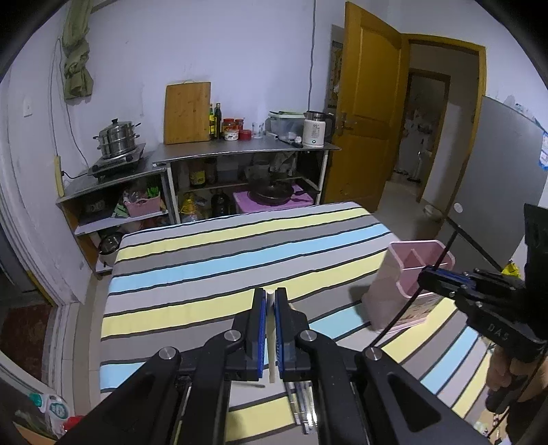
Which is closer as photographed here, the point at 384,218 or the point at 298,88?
the point at 298,88

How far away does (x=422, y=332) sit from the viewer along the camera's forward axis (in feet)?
1.03

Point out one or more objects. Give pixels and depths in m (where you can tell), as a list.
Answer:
- steamer pot (118, 137): 0.847 m
- pink divided utensil holder (408, 274): 0.291 m
- black chopstick (406, 304)
- striped table (212, 246): 0.483 m
- yellow door (366, 103): 1.257 m
- cream chopstick (271, 339)

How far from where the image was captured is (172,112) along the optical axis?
111.7cm

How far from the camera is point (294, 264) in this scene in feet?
1.48

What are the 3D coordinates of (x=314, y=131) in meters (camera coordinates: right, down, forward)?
(0.270, -0.680, 1.186)

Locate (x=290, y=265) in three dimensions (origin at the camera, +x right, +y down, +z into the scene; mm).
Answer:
(41, 57, 450)

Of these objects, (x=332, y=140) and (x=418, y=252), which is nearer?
(x=418, y=252)

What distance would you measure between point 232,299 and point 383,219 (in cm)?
211.9

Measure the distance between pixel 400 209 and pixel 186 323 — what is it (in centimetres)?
270.4

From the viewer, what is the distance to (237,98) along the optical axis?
126.2 centimetres

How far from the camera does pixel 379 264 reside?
18.40 inches

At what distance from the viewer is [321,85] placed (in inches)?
54.77

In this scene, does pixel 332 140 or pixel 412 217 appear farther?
pixel 412 217

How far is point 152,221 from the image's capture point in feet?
3.84

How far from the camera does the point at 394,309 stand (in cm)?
28.6

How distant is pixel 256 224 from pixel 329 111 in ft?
4.99

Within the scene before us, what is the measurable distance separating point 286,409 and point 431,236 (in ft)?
7.96
